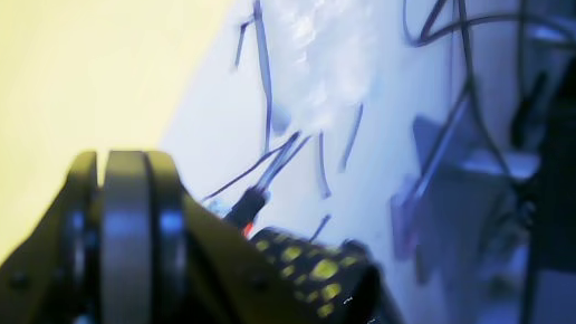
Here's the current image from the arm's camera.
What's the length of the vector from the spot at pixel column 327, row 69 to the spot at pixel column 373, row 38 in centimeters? 4.3
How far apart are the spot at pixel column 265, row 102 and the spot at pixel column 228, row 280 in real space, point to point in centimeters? 38.2
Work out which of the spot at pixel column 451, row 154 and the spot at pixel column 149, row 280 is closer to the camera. spot at pixel column 149, row 280
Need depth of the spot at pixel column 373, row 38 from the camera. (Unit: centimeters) 46.7
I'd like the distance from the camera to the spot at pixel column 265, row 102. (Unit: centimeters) 46.2
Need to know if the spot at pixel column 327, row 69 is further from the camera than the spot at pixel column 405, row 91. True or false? False.
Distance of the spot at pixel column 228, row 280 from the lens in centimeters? 8.5
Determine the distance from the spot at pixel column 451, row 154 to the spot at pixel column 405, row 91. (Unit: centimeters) 25.7
